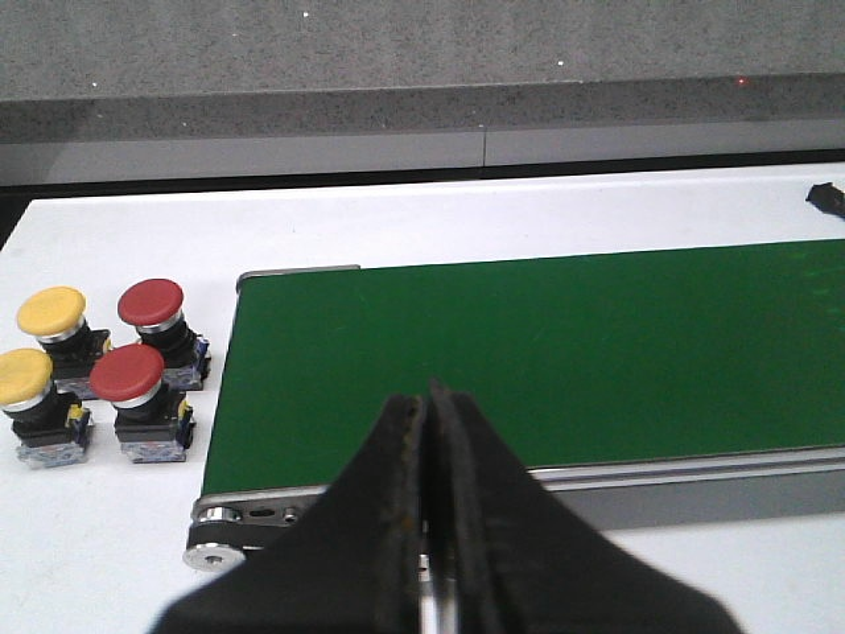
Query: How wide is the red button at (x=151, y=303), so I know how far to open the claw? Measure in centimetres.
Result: 3.7
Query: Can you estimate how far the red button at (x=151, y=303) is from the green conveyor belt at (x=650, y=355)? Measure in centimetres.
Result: 29.3
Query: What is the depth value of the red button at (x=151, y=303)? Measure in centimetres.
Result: 39.1
